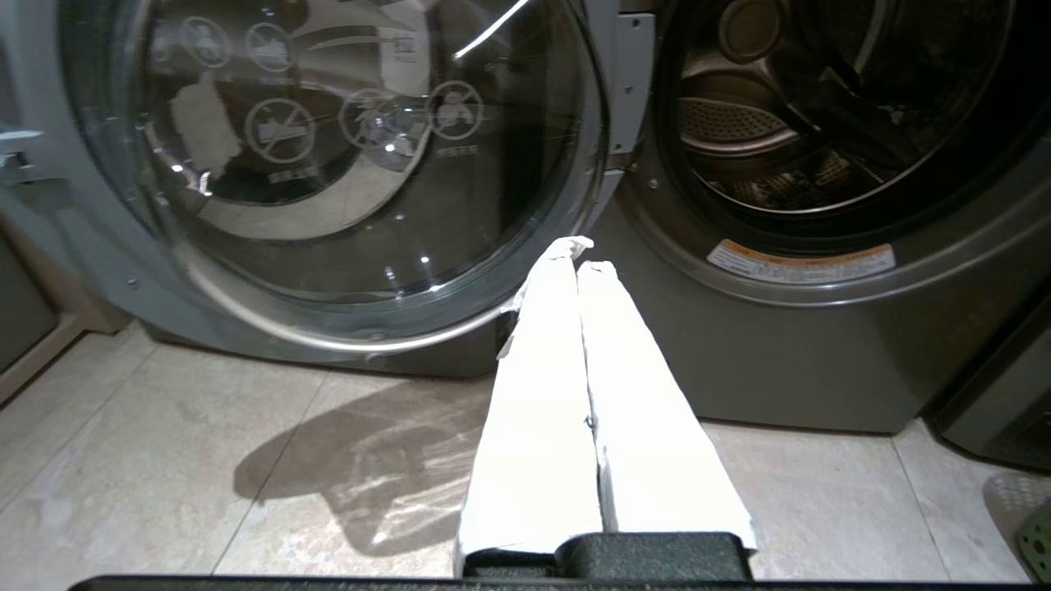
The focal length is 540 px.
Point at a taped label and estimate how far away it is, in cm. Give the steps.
Location: (778, 269)
Opposite edges: (708, 260), (895, 266)
Apparent size = √((895 - 708)² + (266 - 260)²) = 187 px
True size ≈ 24.2 cm
Depth = focal length · true size / apparent size = 540 · 24.2 / 187 = 69.9 cm
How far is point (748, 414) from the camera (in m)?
0.881
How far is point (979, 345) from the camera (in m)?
0.750
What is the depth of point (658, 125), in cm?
62.5
